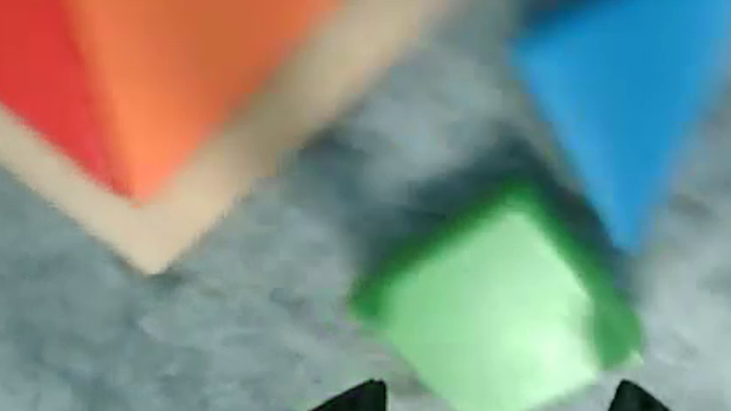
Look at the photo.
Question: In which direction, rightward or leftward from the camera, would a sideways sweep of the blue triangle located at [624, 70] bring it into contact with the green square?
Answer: Leftward

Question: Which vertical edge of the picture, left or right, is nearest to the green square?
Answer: Right

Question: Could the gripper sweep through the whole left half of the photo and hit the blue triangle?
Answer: No

